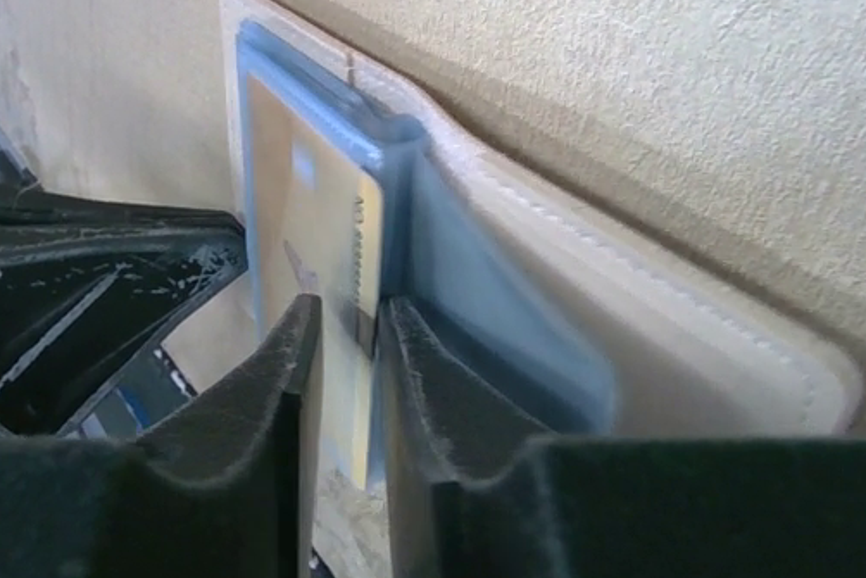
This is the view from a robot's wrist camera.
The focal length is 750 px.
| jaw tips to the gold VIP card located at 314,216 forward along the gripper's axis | 19 mm |
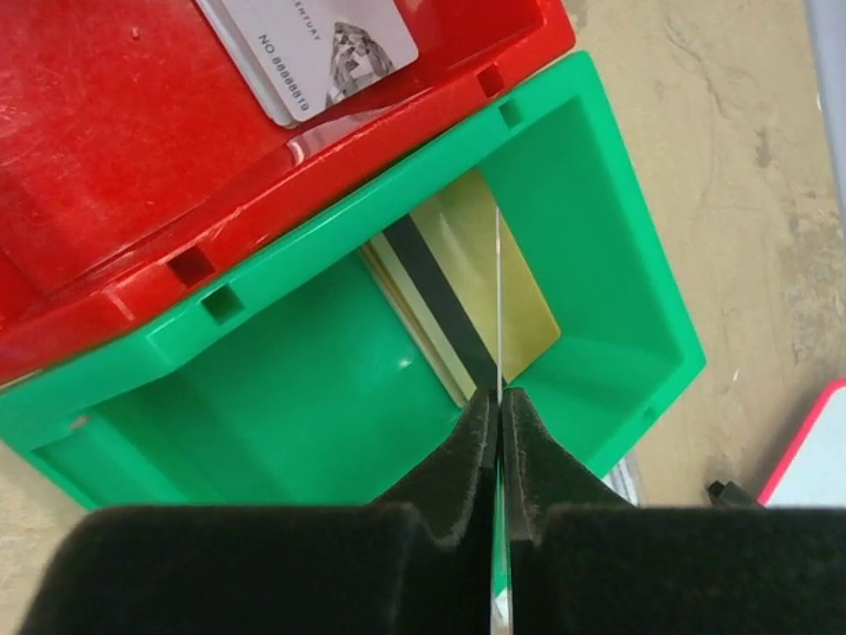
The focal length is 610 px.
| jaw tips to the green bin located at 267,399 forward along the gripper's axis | 33 mm |
